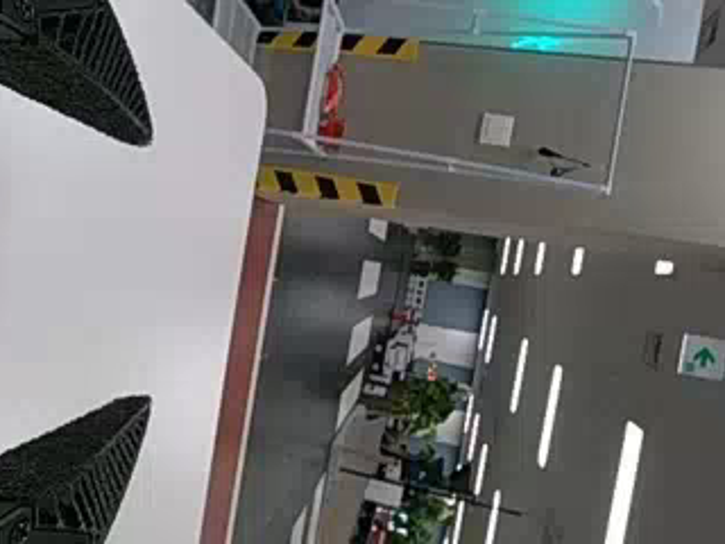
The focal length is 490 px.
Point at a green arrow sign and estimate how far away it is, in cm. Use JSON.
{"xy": [705, 359], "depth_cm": 272.6}
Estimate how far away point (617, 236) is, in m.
2.053
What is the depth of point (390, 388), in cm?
970.5
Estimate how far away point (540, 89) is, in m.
2.009
